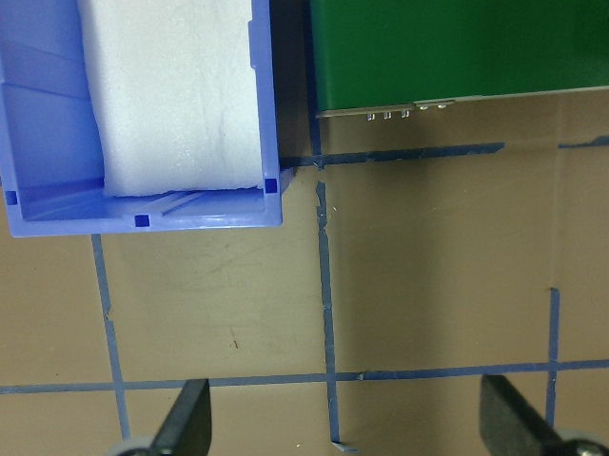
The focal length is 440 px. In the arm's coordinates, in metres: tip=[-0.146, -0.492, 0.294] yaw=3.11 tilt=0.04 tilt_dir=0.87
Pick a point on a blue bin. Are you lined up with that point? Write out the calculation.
Blue bin: at (51, 159)
Going straight down, the gripper lands at: (328, 242)
Error right in the picture ≈ -0.223 m
Error up in the picture ≈ 0.090 m
Picture right, in the arm's axes = (cos(yaw), sin(yaw)) = (cos(3.11), sin(3.11)) = (-1.000, 0.032)
Picture up, in the arm's axes = (-sin(yaw), cos(yaw)) = (-0.032, -1.000)
Move = error right · picture right + error up · picture up = -0.223 · (-1.000, 0.032) + 0.090 · (-0.032, -1.000) = (0.220, -0.097) m
Target = tip + move = (-0.146, -0.492) + (0.220, -0.097) = (0.074, -0.589) m
Length of the move = √(0.220² + (-0.097)²) = 0.240 m
Lined up (within 0.02 m)? 0.240 ≥ 0.02, so no
